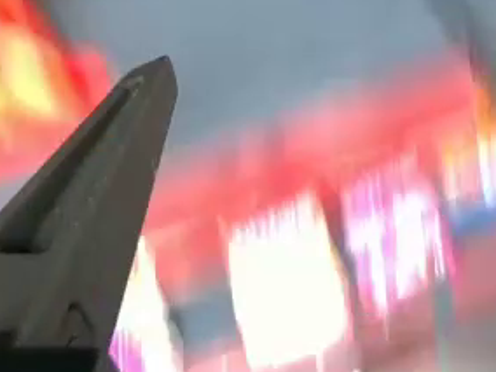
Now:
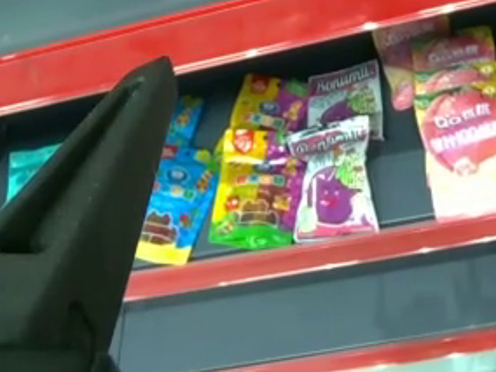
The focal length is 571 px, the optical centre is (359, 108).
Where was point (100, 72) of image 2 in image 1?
out of view
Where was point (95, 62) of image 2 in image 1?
out of view
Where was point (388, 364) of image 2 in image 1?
out of view
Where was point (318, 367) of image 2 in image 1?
out of view
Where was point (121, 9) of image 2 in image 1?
out of view
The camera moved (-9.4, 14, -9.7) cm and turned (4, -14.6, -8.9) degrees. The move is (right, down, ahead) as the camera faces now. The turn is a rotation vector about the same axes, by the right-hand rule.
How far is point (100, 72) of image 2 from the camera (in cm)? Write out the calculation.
In image 1: out of view, so can't triangulate
Estimated depth ~ 38.3 cm
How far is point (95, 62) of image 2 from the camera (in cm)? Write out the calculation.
In image 1: out of view, so can't triangulate
Estimated depth ~ 38.0 cm
